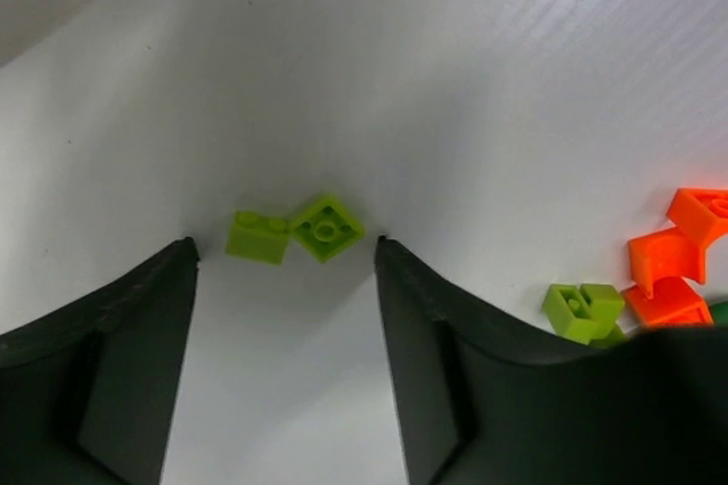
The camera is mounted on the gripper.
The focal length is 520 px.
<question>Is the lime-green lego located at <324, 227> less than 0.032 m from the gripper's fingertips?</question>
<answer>yes</answer>
